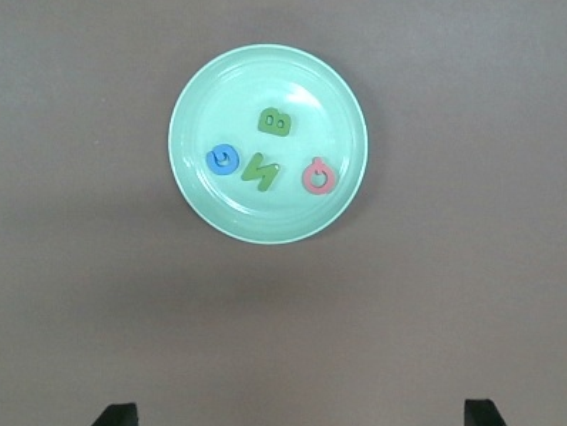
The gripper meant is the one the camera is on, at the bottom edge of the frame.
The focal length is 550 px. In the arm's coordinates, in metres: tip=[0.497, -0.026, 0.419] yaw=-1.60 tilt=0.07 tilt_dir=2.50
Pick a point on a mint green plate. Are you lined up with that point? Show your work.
Mint green plate: pixel (267, 121)
Going straight down, the gripper lands at: (339, 200)
Gap right in the picture: about -0.073 m
Gap up in the picture: about 0.079 m
Picture right, in the arm's axes = (cos(yaw), sin(yaw)) = (cos(-1.60), sin(-1.60)) = (-0.029, -1.000)
Picture up, in the arm's axes = (-sin(yaw), cos(yaw)) = (1.000, -0.029)
Move = gap right * picture right + gap up * picture up = -0.073 * (-0.029, -1.000) + 0.079 * (1.000, -0.029) = (0.081, 0.071) m
Goal = tip + move = (0.497, -0.026) + (0.081, 0.071) = (0.578, 0.045) m
Length of the move = sqrt(0.081^2 + 0.071^2) = 0.108 m
Lined up (within 0.02 m)? 0.108 >= 0.02, so no
